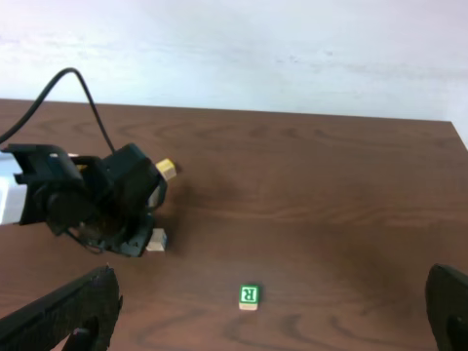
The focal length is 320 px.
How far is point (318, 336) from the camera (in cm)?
50.2
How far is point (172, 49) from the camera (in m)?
0.759
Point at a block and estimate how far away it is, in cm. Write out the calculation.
Pixel: (249, 291)
Edge pixels: (248, 309), (250, 285)
Size in the image = sqrt((250 - 248)**2 + (309 - 285)**2) = 24 px
True size ~ 3.8 cm
Distance = focal length * true size / size in the image = 320 * 3.8 / 24 = 50.7 cm
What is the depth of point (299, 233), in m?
0.623
